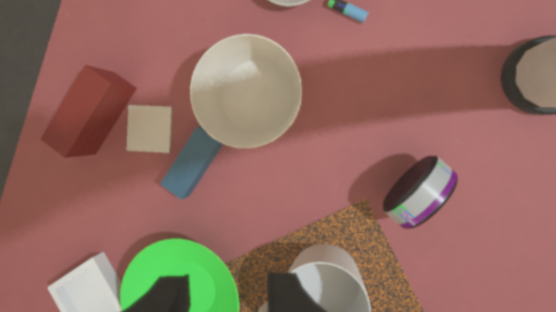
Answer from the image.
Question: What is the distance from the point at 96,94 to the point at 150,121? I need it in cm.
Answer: ~7.9 centimetres.

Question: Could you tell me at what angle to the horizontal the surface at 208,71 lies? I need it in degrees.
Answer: ~81 degrees.

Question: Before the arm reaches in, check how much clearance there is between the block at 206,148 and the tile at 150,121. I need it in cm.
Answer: ~2.0 centimetres.

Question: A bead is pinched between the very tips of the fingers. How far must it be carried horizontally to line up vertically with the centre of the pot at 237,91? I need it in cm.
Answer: ~11.2 centimetres.

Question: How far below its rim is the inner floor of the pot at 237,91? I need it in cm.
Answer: ~7.5 centimetres.

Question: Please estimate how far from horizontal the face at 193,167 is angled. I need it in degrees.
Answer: ~0 degrees.

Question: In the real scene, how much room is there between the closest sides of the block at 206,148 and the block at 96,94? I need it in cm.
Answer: ~11.0 centimetres.

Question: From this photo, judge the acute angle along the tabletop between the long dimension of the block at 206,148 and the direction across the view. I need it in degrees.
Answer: ~56 degrees.

